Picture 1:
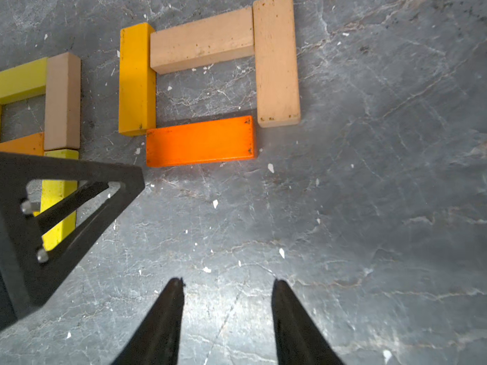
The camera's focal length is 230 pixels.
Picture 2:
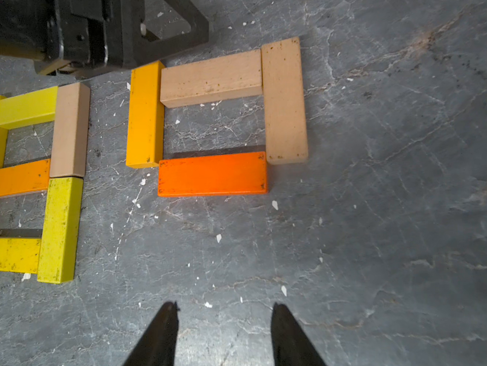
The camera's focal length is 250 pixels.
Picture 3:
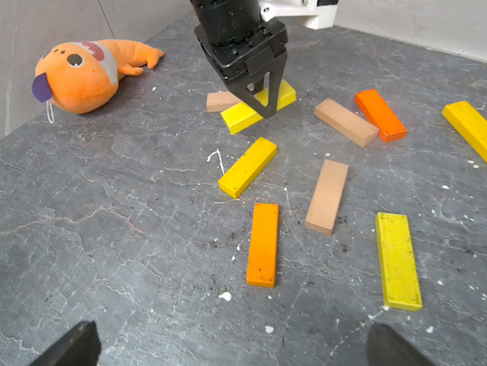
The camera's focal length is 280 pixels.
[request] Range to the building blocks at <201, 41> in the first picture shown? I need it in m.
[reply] 0.188
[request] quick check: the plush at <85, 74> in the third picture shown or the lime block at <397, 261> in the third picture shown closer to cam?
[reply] lime block
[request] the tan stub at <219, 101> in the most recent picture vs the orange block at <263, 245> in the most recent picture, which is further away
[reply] tan stub
